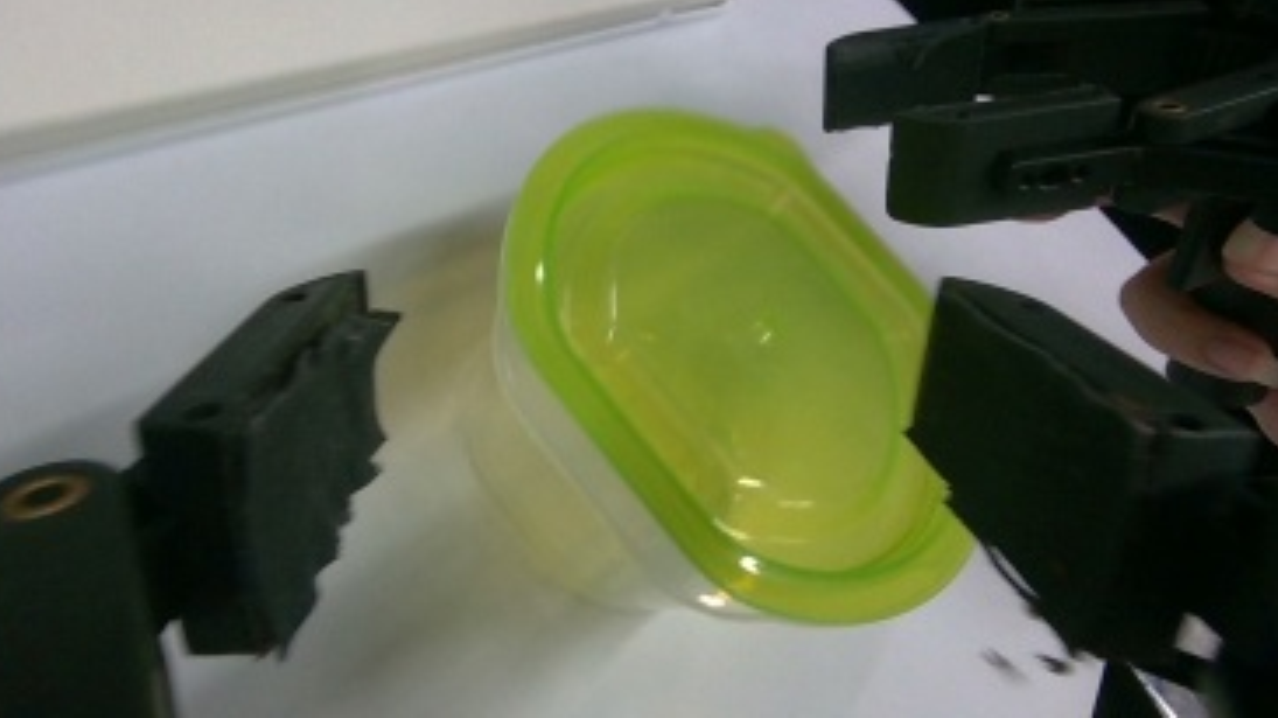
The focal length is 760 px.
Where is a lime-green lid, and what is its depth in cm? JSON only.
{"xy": [719, 309], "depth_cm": 14.3}
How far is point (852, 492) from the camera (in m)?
0.123
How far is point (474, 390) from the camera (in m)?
0.178
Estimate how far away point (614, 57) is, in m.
0.283
